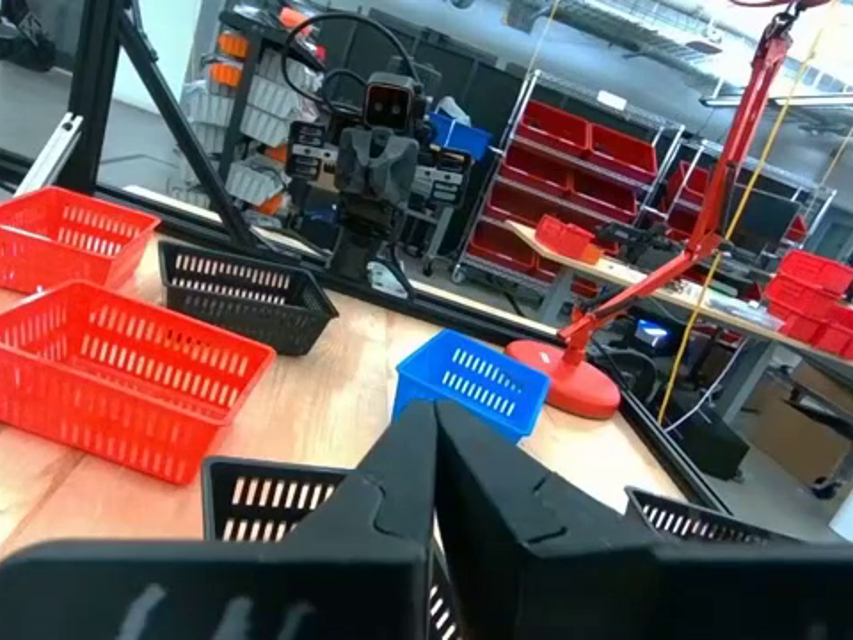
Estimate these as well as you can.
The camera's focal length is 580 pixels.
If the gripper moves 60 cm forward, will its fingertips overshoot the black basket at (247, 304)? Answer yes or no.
yes
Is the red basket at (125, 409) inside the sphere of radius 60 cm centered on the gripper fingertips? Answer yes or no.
yes
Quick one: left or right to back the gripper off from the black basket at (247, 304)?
right
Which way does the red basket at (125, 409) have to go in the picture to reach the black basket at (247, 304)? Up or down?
up
